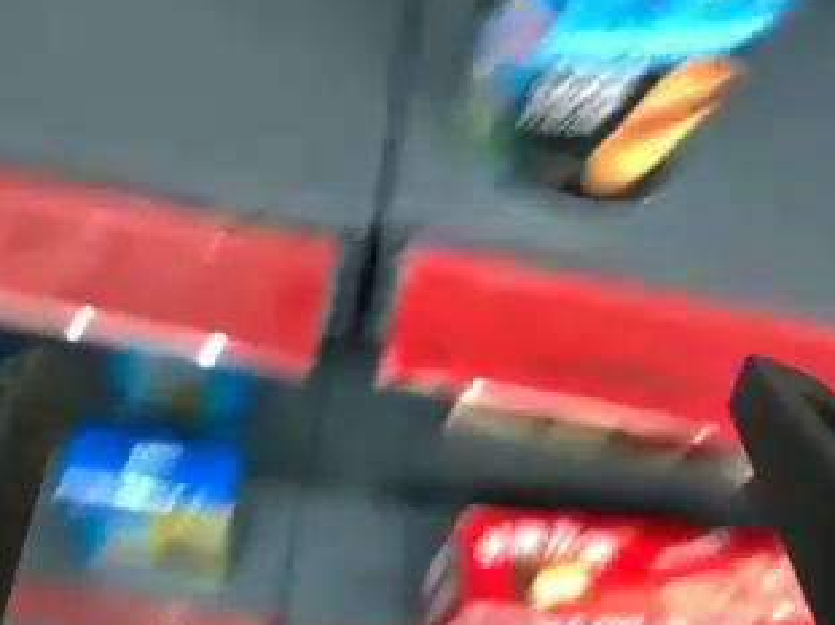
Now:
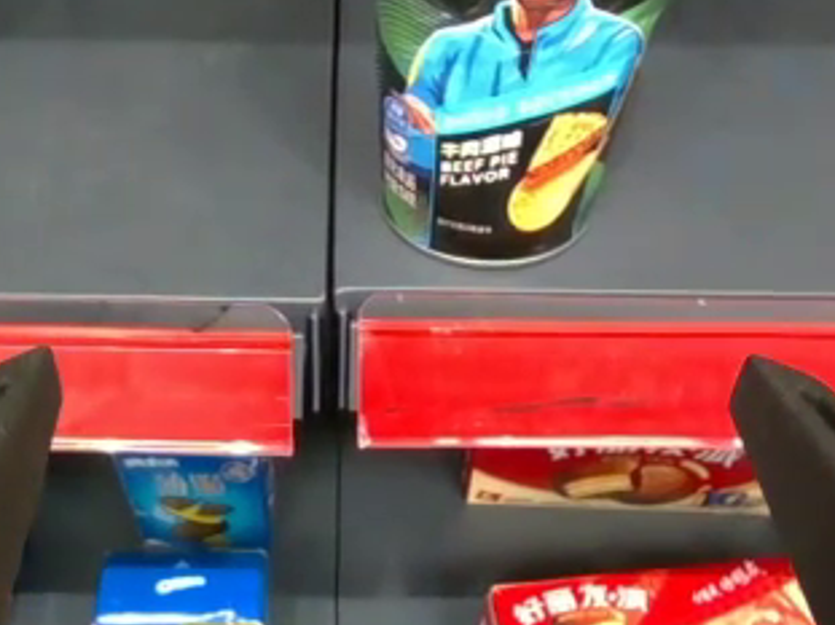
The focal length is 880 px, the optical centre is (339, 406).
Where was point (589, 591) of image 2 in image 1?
[558, 533]
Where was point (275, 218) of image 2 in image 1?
[331, 112]
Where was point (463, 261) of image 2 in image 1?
[532, 198]
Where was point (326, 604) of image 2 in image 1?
[291, 494]
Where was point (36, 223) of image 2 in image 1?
[65, 68]
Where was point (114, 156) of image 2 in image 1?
[162, 4]
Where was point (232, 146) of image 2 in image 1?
[295, 17]
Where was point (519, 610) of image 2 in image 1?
[486, 539]
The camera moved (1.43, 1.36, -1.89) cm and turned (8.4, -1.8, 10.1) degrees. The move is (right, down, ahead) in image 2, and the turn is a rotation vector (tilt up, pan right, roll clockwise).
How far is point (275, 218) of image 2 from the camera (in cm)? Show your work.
Match in image 1: (331, 112)
Lens distortion: small
With the camera's turn undone = (331, 112) rotated by (-8.4, 1.8, -10.1) degrees = (320, 252)
Shift in x = 320 - 275 = 45 px
Pixels from centre = 320 - 339 = -19 px
Depth = (focal length · move right - pixels from centre · move ahead) / shift = (880 · 1.43 - (-19) · (-1.89)) / 45 = (1258.4 - 35.91) / 45 = 1222.49 / 45 = 27.2 cm
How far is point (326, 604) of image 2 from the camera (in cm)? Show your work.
Match in image 1: (291, 494)
Lens distortion: small
With the camera's turn undone = (291, 494) rotated by (-8.4, 1.8, -10.1) degrees = (346, 631)
Shift in y = 631 - 604 = 27 px
Pixels from centre = 631 - 406 = 225 px
Depth = (focal length · move down - pixels from centre · move ahead) / shift = (880 · 1.36 - 225 · (-1.89)) / 27 = (1196.8 - (-425.25)) / 27 = 1622.05 / 27 = 60.1 cm
